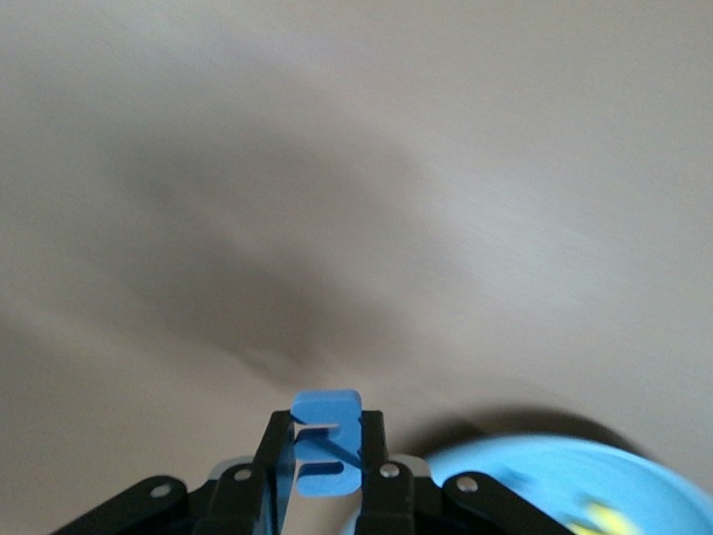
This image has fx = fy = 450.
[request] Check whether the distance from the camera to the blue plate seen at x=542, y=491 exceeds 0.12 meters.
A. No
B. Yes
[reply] B. Yes
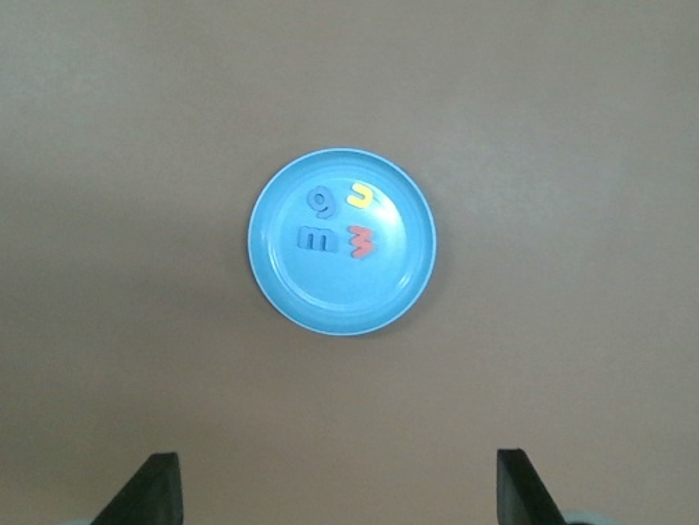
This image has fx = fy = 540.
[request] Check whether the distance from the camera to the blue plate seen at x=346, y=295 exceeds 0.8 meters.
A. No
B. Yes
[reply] A. No
